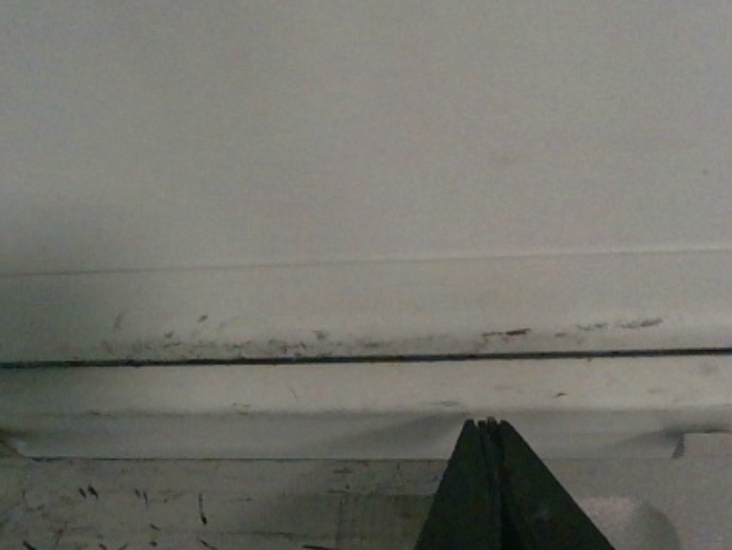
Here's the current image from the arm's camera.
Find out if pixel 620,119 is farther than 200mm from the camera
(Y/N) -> N
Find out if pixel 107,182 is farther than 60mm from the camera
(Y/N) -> Y
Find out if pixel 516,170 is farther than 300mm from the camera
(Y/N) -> N
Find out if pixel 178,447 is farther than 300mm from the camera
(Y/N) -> N
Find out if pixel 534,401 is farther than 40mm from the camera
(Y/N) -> Y
